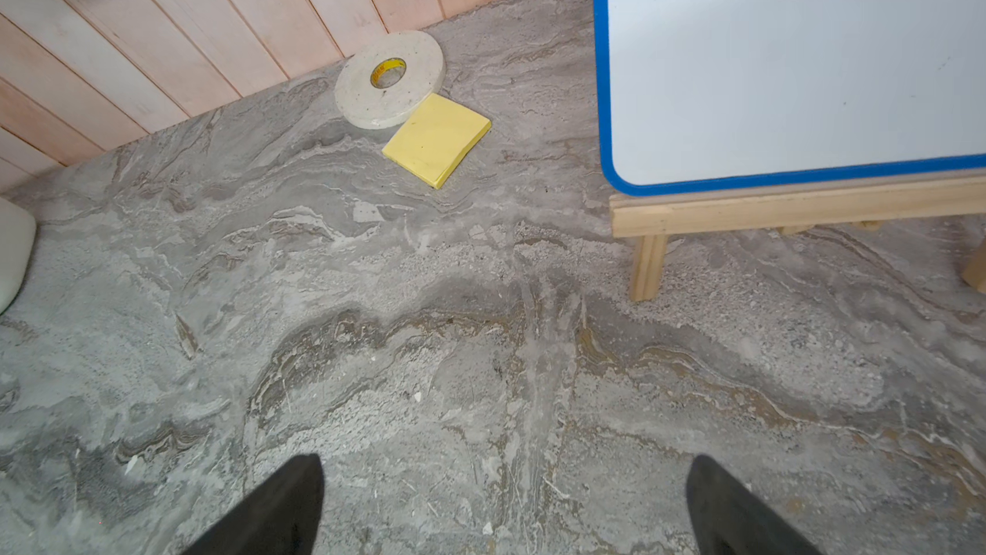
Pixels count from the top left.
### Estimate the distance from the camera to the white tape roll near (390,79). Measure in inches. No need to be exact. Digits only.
17

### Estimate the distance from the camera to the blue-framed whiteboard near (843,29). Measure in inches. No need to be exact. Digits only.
6

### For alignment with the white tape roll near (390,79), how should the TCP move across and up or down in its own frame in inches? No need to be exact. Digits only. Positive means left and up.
[5, 2]

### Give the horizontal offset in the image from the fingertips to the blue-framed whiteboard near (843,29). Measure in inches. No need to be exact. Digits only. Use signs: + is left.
-5

